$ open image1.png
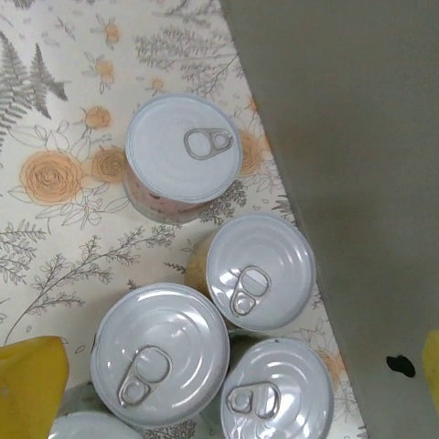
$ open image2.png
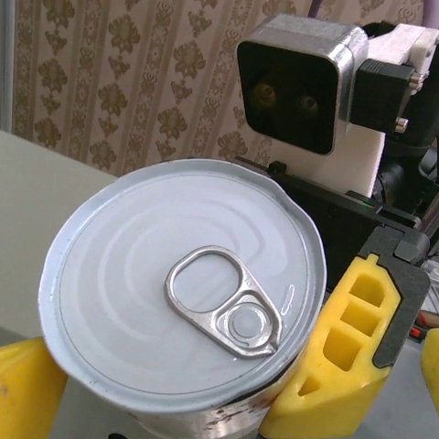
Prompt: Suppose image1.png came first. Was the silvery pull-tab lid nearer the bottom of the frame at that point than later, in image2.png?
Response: No.

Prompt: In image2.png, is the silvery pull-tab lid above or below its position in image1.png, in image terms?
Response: Below.

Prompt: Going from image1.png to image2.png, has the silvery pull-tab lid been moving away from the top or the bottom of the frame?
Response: The top.

